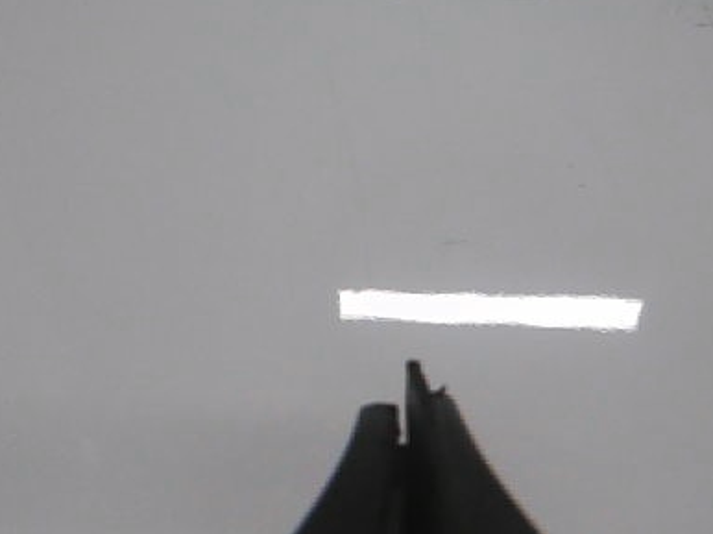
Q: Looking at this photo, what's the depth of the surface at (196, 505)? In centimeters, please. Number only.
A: 34.0
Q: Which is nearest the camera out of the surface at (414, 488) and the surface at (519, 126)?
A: surface at (414, 488)
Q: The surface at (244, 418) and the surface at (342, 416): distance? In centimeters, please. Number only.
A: 3.6
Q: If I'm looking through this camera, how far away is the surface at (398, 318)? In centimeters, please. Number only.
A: 33.8
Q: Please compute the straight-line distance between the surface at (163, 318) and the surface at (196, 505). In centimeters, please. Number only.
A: 7.0
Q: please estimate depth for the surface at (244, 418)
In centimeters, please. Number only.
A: 34.1
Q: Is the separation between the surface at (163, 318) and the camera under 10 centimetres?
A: Nope
